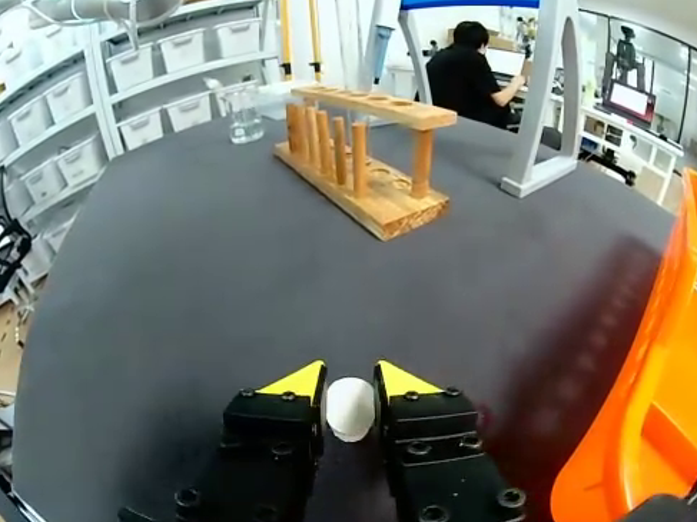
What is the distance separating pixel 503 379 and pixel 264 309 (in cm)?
13.4

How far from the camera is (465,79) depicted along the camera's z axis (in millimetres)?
1282

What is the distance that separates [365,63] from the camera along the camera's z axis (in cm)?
39.6

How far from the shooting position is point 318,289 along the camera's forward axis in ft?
0.594

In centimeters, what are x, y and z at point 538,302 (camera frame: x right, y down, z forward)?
(11.4, 2.6, 15.5)

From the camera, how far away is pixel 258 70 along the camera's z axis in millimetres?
1884

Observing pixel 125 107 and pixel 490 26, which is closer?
pixel 125 107

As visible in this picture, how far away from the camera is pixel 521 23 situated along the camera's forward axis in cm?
287.6

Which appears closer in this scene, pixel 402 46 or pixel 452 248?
pixel 452 248

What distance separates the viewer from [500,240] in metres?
0.204

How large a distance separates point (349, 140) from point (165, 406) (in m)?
0.377

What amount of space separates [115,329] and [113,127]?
1.852m

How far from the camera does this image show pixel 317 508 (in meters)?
0.087

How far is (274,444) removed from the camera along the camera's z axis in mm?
68

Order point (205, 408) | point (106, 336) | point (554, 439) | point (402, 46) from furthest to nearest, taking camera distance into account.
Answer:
point (402, 46) → point (106, 336) → point (205, 408) → point (554, 439)

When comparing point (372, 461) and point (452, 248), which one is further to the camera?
point (452, 248)

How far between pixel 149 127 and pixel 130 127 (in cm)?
12.4

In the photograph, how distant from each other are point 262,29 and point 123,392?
234.1 cm

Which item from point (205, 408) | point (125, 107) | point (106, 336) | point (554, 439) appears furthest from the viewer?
point (125, 107)

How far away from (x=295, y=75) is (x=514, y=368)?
258.3 centimetres

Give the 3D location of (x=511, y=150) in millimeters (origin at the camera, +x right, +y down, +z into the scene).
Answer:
(226, -152, 356)

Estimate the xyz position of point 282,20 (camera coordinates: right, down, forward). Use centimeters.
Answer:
(-39.7, -142.2, 134.3)

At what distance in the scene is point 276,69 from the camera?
184.5 cm
